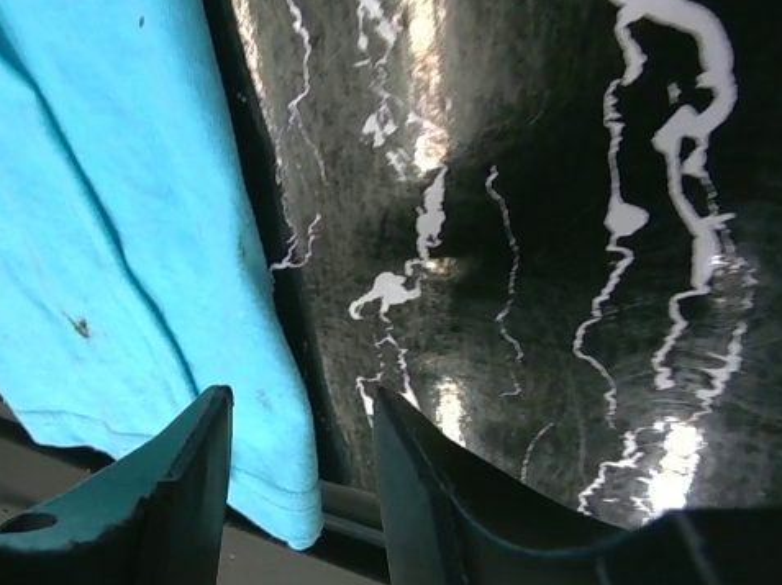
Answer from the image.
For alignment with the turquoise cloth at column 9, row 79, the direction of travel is left.
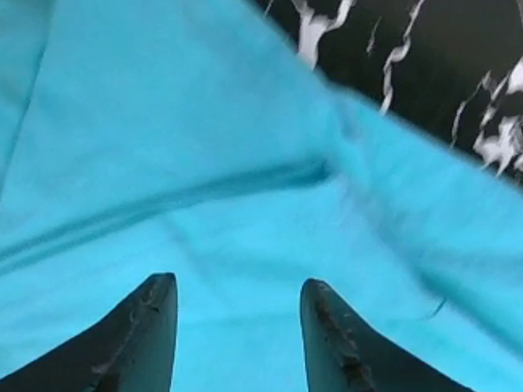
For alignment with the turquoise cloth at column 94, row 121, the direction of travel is left.
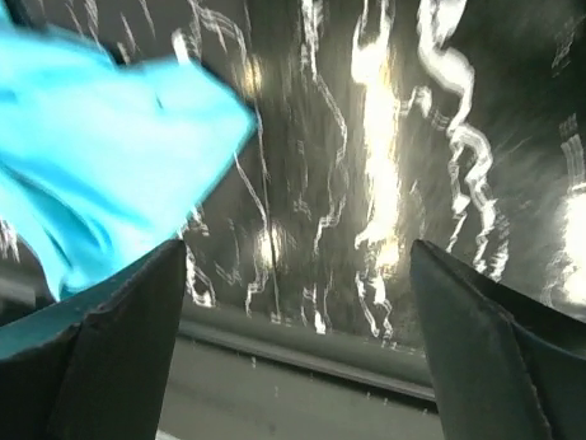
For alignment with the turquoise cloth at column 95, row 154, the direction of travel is left.
